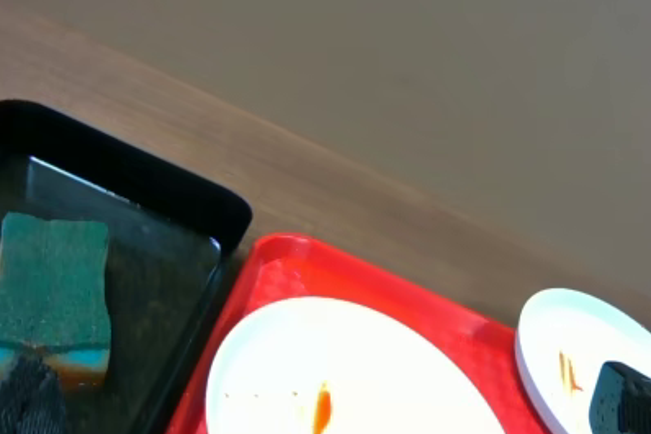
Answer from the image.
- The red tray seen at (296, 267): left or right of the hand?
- Left
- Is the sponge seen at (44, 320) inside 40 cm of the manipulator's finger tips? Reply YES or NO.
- YES
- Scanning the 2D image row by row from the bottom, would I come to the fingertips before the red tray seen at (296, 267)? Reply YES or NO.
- YES
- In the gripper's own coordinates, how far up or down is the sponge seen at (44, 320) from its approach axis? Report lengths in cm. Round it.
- 9 cm down
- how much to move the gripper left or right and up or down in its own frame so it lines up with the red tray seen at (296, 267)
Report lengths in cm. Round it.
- 2 cm to the left / 15 cm down
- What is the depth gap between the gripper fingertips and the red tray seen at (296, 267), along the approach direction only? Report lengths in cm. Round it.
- About 27 cm
